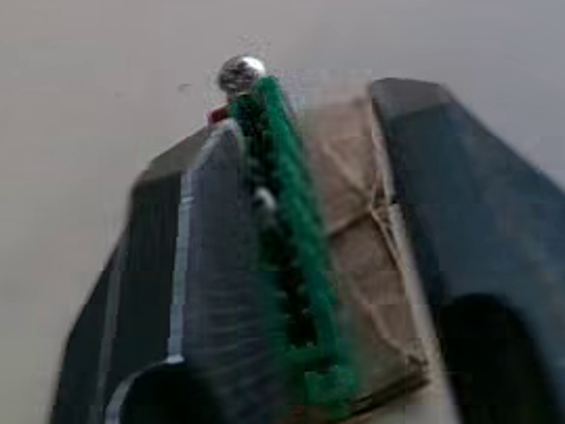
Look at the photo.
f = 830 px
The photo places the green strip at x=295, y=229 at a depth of 4 inches.
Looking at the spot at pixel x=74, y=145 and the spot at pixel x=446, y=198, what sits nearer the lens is the spot at pixel x=446, y=198.
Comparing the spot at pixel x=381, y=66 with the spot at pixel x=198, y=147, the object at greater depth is the spot at pixel x=381, y=66.
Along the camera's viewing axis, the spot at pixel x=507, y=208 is 3 inches out.
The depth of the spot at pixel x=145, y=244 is 3 inches.
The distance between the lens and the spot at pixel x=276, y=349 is 3 inches.
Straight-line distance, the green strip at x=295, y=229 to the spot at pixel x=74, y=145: 2 inches.
